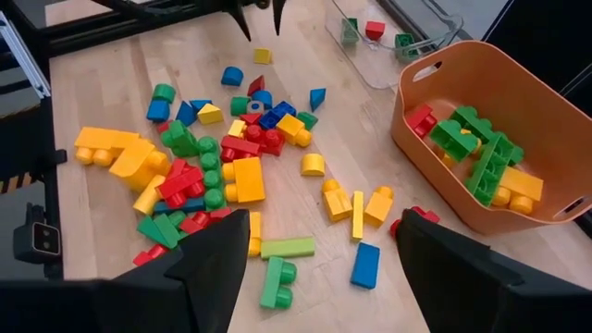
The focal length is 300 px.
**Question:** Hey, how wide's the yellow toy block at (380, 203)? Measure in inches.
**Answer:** 1.2in

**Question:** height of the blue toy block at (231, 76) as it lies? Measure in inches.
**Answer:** 0.8in

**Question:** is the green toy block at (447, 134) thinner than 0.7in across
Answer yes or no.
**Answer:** no

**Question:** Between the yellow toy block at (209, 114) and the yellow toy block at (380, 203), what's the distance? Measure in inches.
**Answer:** 12.6in

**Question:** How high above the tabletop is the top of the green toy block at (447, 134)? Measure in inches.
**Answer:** 2.2in

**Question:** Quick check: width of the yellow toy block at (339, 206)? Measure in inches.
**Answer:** 1.4in

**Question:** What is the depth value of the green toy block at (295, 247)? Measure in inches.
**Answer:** 16.7in

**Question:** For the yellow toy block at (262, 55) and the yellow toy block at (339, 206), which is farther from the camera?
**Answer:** the yellow toy block at (262, 55)

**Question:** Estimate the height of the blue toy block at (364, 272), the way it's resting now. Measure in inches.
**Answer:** 0.9in

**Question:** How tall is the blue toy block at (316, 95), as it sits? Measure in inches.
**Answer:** 1.2in

